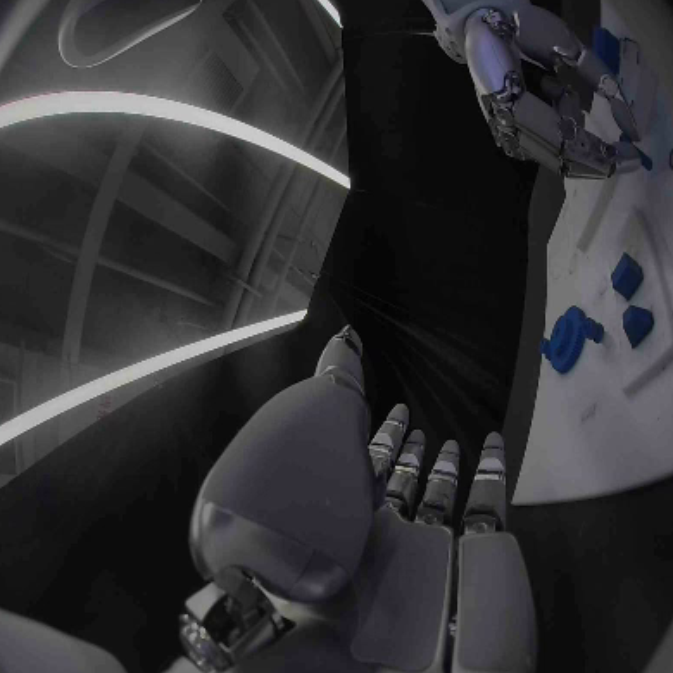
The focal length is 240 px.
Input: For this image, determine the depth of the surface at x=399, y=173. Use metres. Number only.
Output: 1.23
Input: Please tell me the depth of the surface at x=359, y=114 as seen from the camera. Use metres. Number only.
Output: 1.14
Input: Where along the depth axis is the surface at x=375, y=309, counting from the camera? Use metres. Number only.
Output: 1.33
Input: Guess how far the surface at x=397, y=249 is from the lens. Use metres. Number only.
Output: 1.30
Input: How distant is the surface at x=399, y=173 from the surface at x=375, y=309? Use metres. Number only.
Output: 0.67
